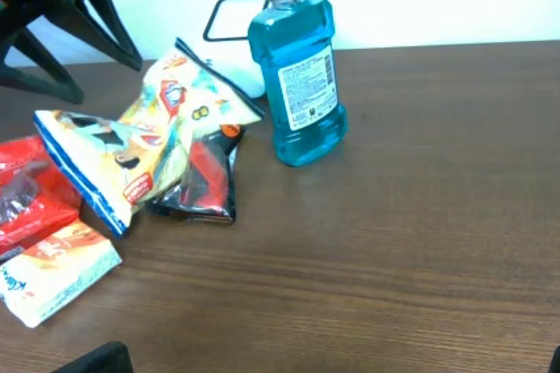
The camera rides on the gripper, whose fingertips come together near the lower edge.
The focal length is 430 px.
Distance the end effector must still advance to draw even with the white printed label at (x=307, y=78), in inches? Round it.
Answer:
about 12in
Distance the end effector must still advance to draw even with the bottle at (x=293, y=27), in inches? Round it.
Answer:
about 11in
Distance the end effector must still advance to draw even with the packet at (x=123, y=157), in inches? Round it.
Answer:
about 11in
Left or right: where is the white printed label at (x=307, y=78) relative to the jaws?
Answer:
left
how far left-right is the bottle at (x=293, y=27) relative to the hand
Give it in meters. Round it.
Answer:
left by 0.04m
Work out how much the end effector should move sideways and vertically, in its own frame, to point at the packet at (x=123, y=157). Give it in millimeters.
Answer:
left by 183mm, down by 38mm
